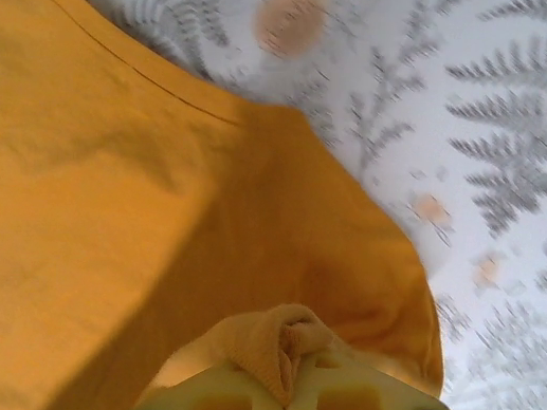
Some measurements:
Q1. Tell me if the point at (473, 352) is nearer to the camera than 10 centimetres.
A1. nope

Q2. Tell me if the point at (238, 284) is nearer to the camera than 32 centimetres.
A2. yep

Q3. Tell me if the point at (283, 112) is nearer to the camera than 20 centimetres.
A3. nope

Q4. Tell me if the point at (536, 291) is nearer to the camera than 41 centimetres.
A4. yep

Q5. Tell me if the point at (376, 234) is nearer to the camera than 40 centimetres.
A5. yep

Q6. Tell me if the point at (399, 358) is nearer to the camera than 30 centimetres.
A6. yep

